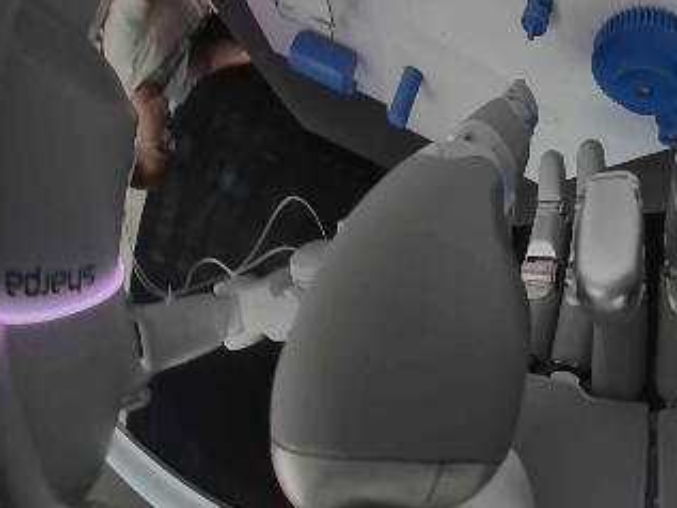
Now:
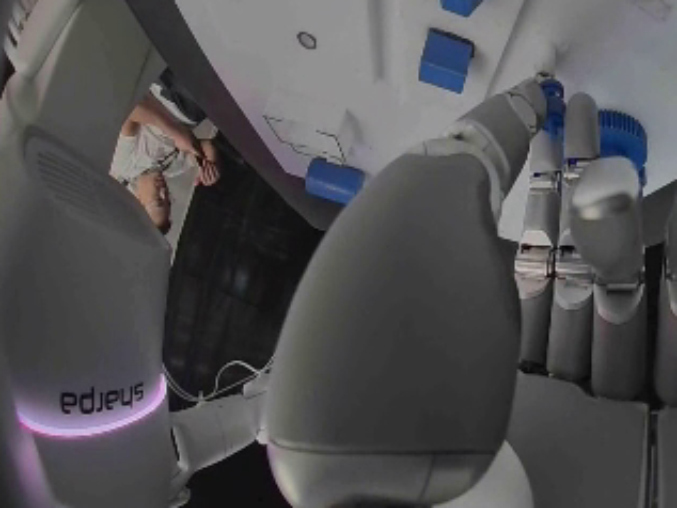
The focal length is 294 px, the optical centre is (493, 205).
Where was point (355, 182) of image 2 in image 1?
[346, 65]
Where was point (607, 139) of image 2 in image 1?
[661, 46]
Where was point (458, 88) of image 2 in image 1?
out of view
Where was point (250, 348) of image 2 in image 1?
[230, 249]
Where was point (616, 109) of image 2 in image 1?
[674, 11]
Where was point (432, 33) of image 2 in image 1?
out of view
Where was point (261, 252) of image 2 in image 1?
[249, 151]
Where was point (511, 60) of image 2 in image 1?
out of view
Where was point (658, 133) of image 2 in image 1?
out of view
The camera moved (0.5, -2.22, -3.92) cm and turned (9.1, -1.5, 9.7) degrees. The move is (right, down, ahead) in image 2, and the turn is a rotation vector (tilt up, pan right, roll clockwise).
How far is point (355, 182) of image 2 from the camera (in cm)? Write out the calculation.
In image 1: (346, 65)
Lens distortion: too large to triangulate
Depth ~ 28.4 cm
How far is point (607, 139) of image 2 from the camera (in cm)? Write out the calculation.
In image 1: (661, 46)
Lens distortion: too large to triangulate
Depth ~ 15.9 cm
